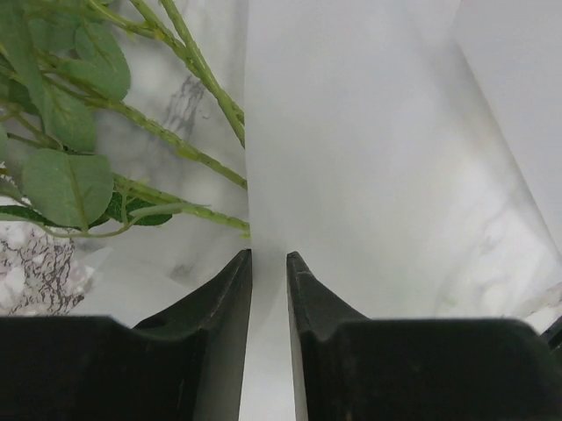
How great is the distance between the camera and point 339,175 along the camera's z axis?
8.17 inches

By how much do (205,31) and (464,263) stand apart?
0.241 m

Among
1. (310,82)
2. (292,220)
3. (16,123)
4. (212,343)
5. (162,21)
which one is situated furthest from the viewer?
(292,220)

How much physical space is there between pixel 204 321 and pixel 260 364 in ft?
0.668

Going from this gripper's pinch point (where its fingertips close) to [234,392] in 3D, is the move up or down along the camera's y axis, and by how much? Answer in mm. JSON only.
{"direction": "down", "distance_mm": 28}

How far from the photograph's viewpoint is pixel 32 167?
0.419 ft

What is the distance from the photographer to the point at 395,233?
23.4 cm

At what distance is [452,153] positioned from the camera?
0.722ft

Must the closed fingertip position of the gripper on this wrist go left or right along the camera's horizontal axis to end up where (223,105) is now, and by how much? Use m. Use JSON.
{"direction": "left", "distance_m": 0.023}

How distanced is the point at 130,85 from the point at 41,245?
0.342 feet

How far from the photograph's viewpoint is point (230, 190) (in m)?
0.201

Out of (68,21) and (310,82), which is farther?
(310,82)

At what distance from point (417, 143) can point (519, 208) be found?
0.110 metres

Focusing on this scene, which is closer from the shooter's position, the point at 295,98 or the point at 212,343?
the point at 212,343

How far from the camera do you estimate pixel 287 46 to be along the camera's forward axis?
0.173 metres

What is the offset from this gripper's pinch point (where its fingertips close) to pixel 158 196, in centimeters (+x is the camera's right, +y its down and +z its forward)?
(-5.1, -2.7, 0.9)

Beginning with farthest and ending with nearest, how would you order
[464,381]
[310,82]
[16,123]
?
[310,82]
[16,123]
[464,381]

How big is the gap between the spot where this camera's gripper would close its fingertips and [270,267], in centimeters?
7.6

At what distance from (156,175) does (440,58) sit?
17.1cm

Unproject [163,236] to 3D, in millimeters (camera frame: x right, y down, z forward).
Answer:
(-71, 13, 205)

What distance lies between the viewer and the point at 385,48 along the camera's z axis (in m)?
0.183

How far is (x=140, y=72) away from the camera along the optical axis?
16.6 cm

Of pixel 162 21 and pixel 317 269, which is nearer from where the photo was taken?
pixel 162 21

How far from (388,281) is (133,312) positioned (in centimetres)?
17.7

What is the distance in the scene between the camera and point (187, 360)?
0.049 m

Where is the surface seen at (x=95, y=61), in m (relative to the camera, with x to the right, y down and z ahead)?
(-0.080, -0.066, 0.146)

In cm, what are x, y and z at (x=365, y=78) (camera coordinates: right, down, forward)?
(4.5, -7.5, 18.8)
